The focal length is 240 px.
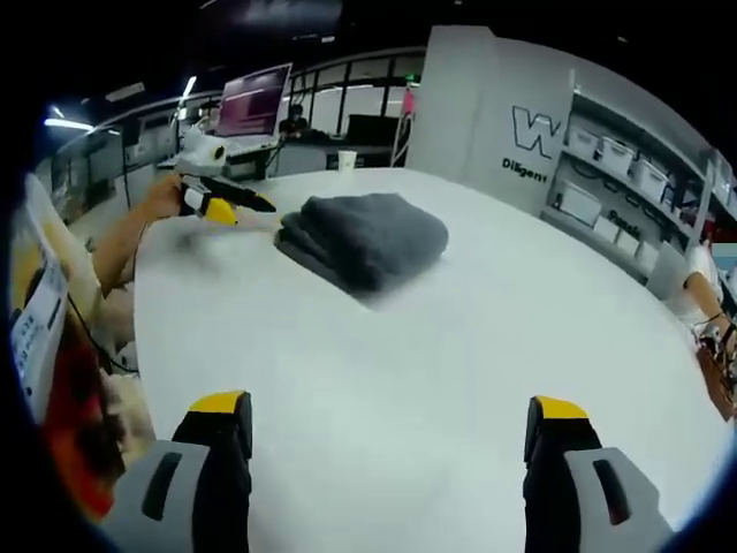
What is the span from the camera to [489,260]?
1.362 ft

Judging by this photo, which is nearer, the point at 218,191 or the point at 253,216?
the point at 218,191

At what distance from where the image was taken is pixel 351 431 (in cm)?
15.2

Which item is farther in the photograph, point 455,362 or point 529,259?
point 529,259

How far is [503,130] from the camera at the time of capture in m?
1.966

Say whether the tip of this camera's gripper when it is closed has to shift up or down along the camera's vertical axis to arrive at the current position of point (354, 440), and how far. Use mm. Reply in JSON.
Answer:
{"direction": "down", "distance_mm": 53}

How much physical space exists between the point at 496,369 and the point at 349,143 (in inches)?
109.82

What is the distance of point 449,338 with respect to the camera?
245 mm

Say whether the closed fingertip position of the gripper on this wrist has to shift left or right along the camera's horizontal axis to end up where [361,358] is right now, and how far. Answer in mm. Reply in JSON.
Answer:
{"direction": "left", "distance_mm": 29}

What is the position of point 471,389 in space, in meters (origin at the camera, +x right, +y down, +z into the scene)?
(0.081, 0.092, 0.194)

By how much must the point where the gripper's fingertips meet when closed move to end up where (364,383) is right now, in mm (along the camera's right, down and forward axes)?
(-24, 23, 61)

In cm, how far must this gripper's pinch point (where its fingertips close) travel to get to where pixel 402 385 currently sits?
7.0

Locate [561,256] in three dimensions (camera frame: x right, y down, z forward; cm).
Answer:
(50.6, -8.5, 54.3)

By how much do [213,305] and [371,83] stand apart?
15.024 ft

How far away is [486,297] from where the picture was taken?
1.038 ft

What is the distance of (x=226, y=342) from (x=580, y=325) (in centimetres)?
48.3

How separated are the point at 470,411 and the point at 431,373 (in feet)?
0.164

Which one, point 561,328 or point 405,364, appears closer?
point 405,364

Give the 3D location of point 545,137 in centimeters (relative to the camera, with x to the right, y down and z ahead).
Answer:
(170.0, -154.1, 173.3)

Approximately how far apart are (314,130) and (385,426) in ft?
10.509

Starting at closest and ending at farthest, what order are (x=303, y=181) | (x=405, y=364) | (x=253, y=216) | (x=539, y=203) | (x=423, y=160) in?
(x=405, y=364) → (x=253, y=216) → (x=303, y=181) → (x=539, y=203) → (x=423, y=160)

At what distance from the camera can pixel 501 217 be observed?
2.343ft

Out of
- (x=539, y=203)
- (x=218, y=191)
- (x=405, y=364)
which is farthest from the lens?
(x=539, y=203)

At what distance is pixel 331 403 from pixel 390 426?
4.8cm

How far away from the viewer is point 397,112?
3.174 metres

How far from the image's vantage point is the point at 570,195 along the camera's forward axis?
1.544 meters

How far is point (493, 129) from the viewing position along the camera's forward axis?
2.019 metres
